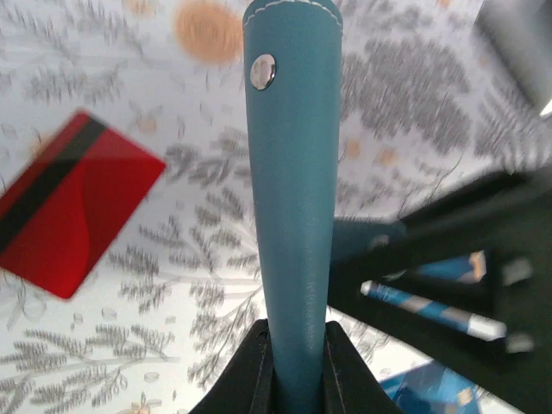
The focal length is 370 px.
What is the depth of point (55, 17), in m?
0.20
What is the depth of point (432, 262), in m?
0.12
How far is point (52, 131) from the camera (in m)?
0.19
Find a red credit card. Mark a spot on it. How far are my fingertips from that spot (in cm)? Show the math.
Where the fingertips would meet: pixel (298, 341), depth ≈ 9.5 cm
Red credit card: pixel (44, 233), depth ≈ 17.8 cm
Forward = object depth - fingertip depth = 17.8 - 9.5 = 8.3 cm
Right of the fingertips ≈ -12.0 cm
Down from the fingertips ≈ -2.1 cm
Straight-line distance = √(forward² + right² + down²) = √(8.3² + (-12.0)² + (-2.1)²) = 14.7 cm
